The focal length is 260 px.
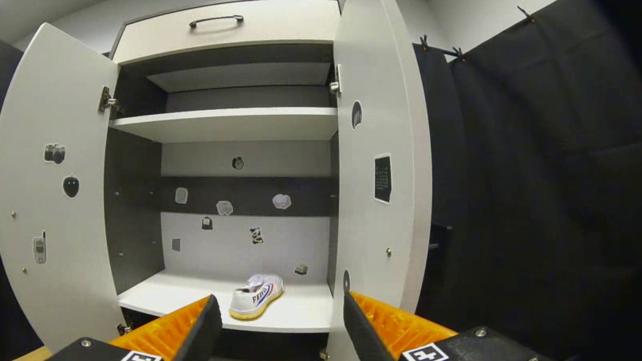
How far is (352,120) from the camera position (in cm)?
34.2

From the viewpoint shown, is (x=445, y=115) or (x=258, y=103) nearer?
(x=258, y=103)

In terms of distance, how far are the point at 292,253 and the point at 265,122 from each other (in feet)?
1.483

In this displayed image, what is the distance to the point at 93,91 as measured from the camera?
1.043 ft

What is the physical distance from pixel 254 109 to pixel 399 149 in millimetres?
329

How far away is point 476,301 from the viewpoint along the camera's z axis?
87.1cm

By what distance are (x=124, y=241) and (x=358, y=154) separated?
572 millimetres

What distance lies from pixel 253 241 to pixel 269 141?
0.341 meters

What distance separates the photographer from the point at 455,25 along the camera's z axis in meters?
1.570

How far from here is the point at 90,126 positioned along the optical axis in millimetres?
327

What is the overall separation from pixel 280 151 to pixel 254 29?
402mm

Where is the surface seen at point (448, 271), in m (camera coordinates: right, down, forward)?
(0.574, 0.438, 0.951)

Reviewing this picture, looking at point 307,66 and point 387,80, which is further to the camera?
point 307,66

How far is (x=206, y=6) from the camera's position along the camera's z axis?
1.379 ft

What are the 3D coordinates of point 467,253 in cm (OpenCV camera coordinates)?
(68.0, 36.5, 97.6)

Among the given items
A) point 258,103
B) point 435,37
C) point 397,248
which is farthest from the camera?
point 435,37

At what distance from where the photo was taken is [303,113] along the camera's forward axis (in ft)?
1.477

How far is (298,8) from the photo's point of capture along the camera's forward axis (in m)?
0.439

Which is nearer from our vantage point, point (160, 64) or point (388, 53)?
point (388, 53)

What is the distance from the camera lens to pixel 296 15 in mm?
437

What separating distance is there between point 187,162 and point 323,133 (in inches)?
16.44

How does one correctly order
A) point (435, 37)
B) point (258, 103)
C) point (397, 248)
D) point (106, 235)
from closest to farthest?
point (397, 248) < point (106, 235) < point (258, 103) < point (435, 37)

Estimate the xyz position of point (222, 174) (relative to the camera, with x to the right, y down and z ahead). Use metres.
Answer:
(-0.286, -0.021, 0.706)
